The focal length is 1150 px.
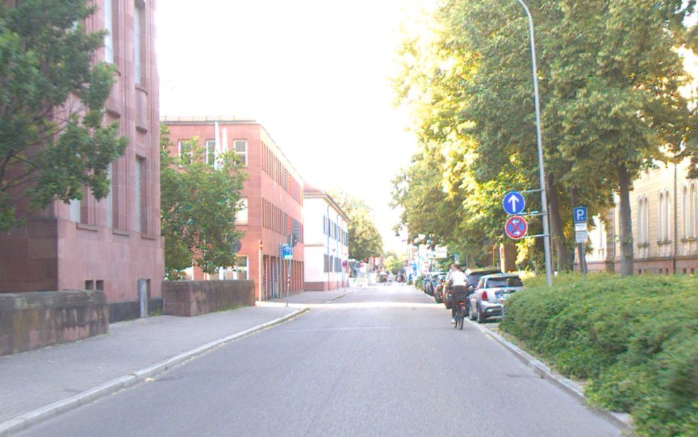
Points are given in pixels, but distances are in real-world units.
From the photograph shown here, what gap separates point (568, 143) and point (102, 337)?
1336cm

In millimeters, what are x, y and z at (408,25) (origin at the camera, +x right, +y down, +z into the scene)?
(2908, -8841, 55604)

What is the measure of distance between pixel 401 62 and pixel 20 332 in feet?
124

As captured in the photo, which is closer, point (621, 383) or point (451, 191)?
point (621, 383)

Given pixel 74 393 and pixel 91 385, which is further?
pixel 91 385

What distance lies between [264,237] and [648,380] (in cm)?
5216

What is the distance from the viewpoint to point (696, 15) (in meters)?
15.6

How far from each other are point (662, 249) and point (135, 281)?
52.1 meters

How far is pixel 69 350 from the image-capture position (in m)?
21.9

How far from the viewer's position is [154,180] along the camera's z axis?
37.1 metres

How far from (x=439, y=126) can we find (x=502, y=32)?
38.2 ft

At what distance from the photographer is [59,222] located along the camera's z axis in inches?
1044

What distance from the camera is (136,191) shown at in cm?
3434

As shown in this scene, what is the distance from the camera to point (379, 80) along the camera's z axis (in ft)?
183

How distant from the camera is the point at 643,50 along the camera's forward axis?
106 ft

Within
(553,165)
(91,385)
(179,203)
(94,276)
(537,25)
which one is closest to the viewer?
(91,385)

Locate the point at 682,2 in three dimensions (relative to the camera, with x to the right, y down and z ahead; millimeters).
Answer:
(4496, -2773, 15335)

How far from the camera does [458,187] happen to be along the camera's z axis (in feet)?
211

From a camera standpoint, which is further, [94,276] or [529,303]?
[94,276]

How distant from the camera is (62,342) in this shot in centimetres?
2309

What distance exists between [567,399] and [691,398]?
4.64 meters

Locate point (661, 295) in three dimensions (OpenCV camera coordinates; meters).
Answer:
(5.29, 1.23, 19.09)

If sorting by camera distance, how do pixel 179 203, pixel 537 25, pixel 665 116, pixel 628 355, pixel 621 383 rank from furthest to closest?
pixel 179 203 > pixel 537 25 > pixel 665 116 > pixel 628 355 > pixel 621 383
